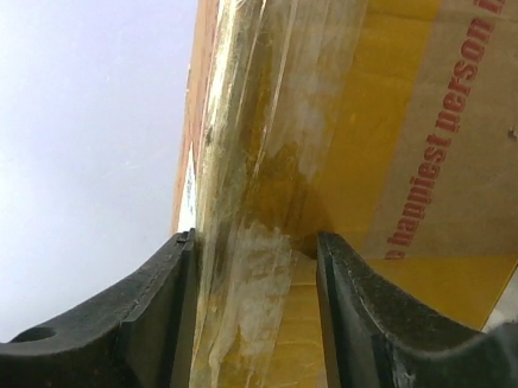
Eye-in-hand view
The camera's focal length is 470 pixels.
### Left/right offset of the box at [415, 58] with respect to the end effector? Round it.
4 cm right

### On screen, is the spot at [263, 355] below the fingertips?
yes

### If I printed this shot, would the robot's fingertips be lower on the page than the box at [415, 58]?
yes

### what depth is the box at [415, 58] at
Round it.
about 13 cm

